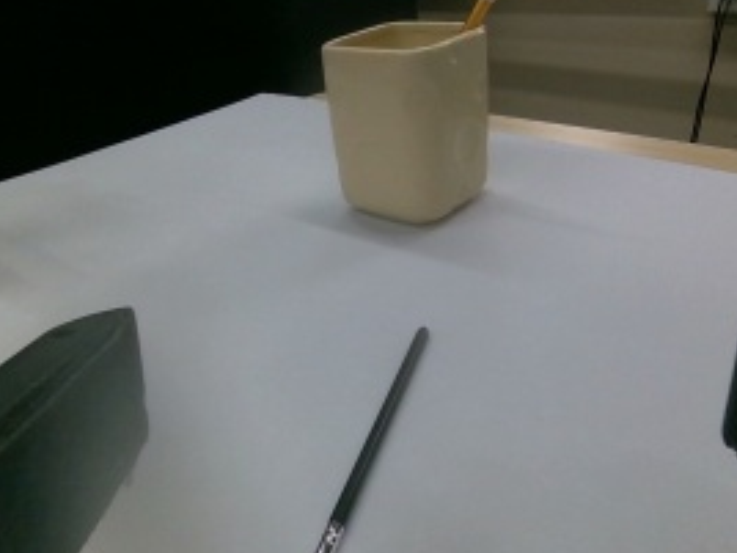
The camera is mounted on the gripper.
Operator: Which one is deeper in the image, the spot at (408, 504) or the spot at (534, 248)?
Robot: spot at (534, 248)
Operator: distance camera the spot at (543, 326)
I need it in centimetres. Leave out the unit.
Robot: 28.4
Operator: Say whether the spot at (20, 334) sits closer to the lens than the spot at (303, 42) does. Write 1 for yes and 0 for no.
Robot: 1
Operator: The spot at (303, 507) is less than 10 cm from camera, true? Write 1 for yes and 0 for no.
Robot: 0
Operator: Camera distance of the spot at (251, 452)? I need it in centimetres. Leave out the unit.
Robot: 23.6
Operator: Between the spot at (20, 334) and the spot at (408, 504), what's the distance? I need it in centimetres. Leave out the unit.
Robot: 24.3
